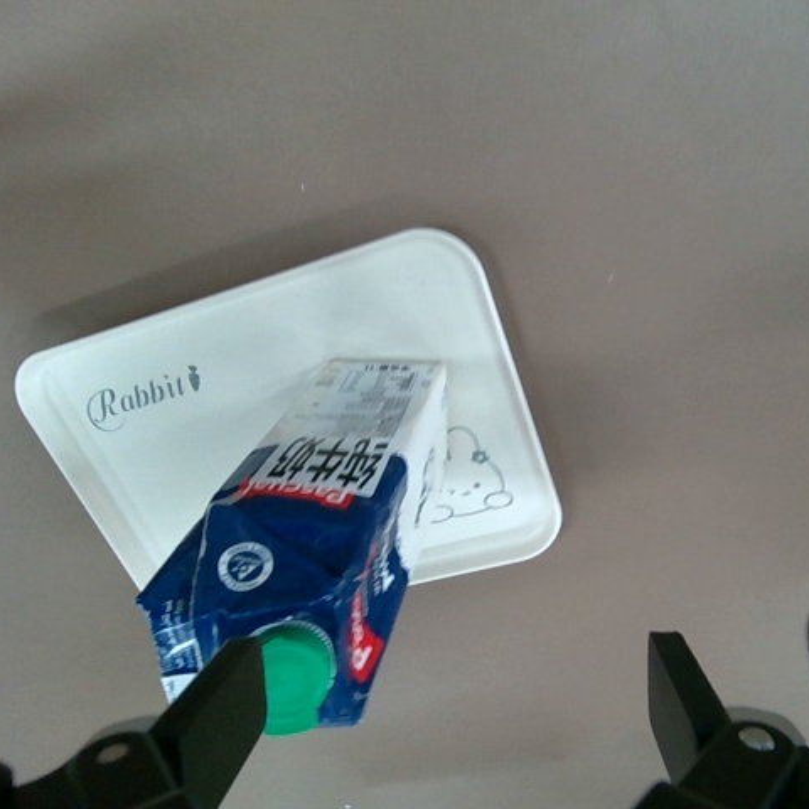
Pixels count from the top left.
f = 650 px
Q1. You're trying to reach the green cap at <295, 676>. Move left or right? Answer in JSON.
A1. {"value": "left"}

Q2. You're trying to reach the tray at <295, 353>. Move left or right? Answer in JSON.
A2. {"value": "left"}

